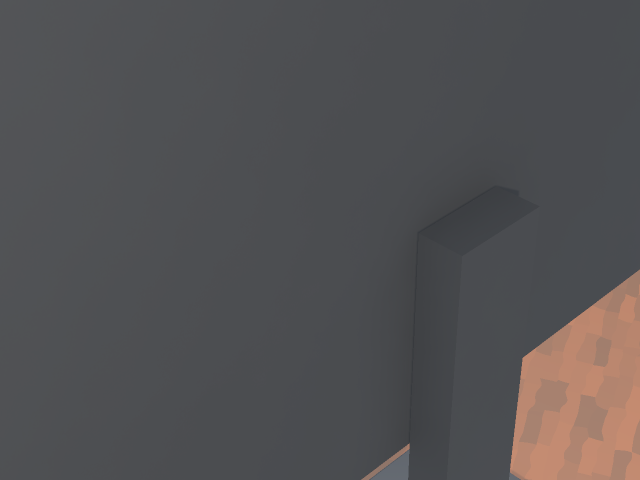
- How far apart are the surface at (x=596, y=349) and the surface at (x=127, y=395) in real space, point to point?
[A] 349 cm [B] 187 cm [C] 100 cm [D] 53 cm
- D
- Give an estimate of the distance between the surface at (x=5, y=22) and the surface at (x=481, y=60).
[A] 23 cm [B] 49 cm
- A
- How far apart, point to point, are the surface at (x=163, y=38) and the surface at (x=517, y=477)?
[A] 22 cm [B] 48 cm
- B
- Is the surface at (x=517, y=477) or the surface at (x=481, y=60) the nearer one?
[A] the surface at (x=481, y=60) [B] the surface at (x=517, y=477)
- A
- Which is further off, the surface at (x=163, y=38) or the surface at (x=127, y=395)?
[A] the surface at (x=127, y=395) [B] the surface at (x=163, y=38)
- A
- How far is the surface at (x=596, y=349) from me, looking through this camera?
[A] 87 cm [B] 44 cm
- A
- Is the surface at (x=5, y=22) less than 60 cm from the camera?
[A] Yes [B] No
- A
